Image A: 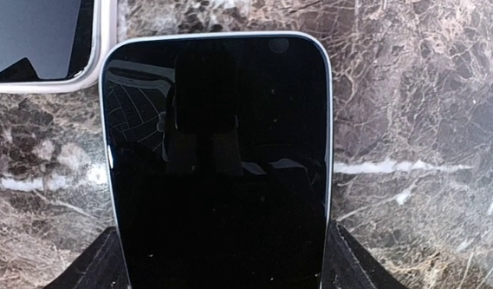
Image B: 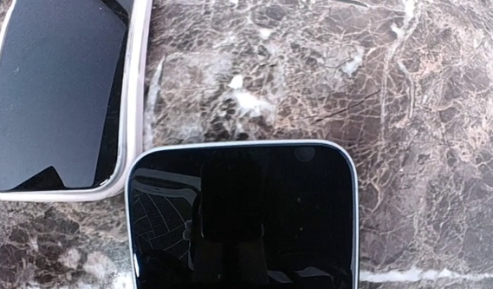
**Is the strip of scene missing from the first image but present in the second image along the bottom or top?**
top

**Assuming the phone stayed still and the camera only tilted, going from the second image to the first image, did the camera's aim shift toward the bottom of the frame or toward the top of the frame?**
toward the bottom of the frame

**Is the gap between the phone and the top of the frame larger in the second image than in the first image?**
yes

